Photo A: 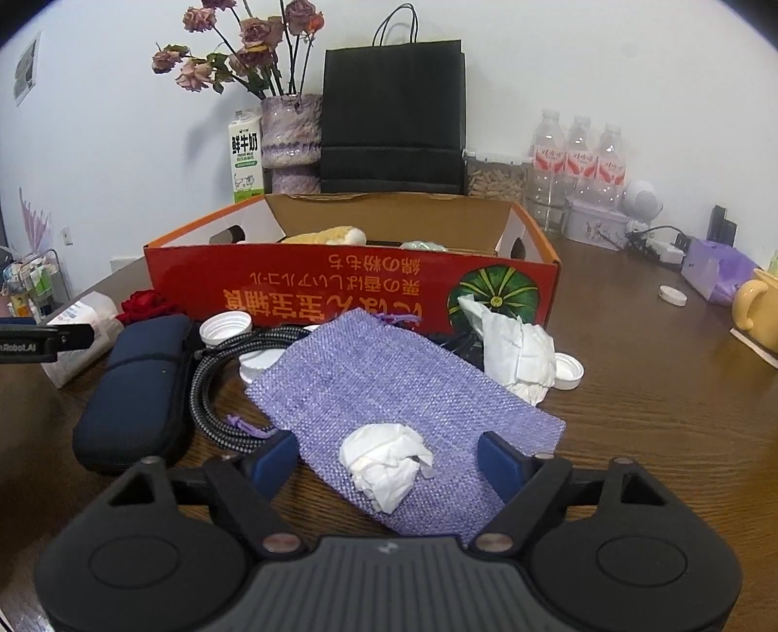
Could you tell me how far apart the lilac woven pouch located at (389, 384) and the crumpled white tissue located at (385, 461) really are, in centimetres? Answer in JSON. {"result_cm": 5.0}
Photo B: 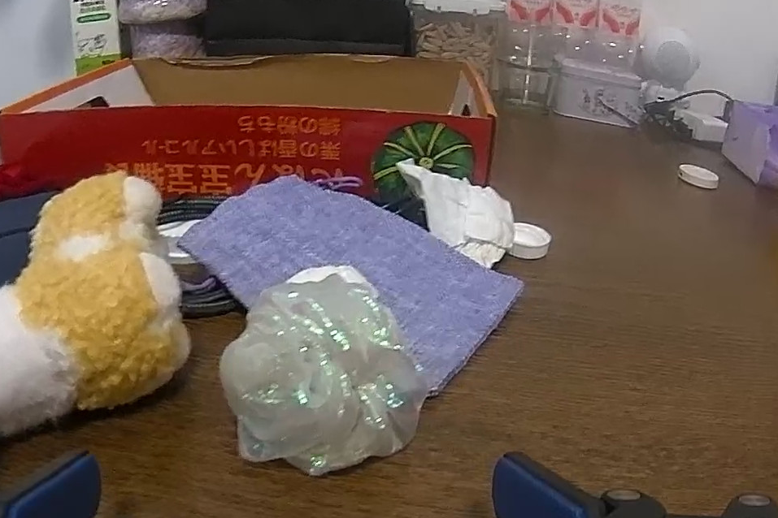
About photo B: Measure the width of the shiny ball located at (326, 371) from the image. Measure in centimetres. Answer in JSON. {"result_cm": 6.1}
